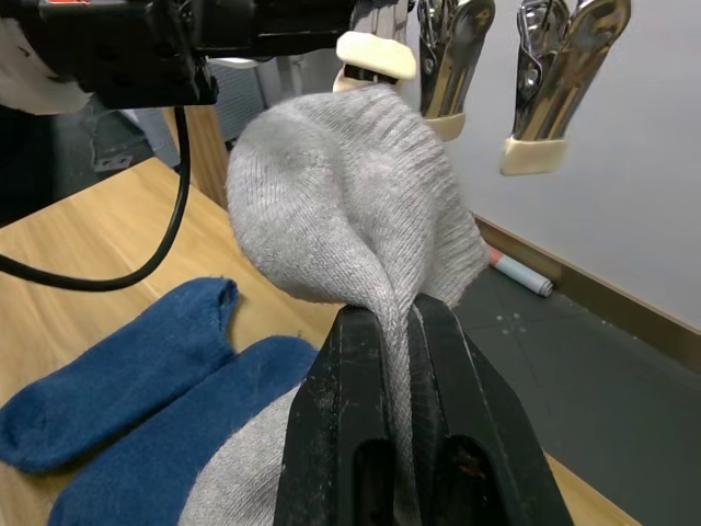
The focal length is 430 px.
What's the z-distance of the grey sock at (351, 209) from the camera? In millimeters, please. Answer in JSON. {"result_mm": 104}
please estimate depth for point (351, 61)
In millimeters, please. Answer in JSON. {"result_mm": 129}
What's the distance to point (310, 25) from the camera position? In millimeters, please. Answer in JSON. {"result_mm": 149}
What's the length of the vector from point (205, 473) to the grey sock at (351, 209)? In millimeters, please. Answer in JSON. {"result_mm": 69}
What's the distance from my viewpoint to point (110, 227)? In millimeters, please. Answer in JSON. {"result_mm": 416}
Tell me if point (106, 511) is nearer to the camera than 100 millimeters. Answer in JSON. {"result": false}
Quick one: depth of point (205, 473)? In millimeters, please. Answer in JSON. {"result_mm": 94}
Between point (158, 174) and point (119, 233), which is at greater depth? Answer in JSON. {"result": "point (158, 174)"}
